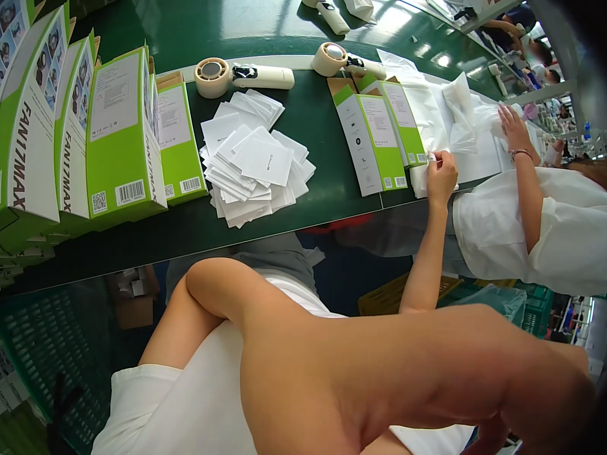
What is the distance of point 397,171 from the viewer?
367mm

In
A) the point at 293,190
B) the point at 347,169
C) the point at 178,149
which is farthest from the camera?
the point at 347,169

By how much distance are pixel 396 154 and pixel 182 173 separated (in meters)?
0.336

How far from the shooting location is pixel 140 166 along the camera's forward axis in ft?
0.486

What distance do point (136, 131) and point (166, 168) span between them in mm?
121

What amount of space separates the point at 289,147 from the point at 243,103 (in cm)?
10.4

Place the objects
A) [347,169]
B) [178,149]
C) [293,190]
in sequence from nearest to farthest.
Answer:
[178,149], [293,190], [347,169]

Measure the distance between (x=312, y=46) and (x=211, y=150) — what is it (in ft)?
1.072

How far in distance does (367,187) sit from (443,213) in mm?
174

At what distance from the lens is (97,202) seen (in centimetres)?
13.4

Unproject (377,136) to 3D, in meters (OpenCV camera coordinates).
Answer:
(0.125, -0.149, 0.354)

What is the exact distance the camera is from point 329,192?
0.401m

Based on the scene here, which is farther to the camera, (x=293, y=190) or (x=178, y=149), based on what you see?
(x=293, y=190)

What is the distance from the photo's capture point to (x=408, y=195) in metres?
0.444

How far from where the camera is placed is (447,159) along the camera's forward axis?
396 mm

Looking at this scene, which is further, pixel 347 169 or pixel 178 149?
pixel 347 169

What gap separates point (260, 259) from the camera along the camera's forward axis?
0.506 meters

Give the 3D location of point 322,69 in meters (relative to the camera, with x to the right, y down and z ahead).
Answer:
(0.045, -0.300, 0.371)

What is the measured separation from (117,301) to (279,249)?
84.1 cm

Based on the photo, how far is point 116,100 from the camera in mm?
137

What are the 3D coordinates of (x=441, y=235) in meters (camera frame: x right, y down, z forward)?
(0.274, 0.013, 0.405)

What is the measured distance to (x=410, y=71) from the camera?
1.495 feet
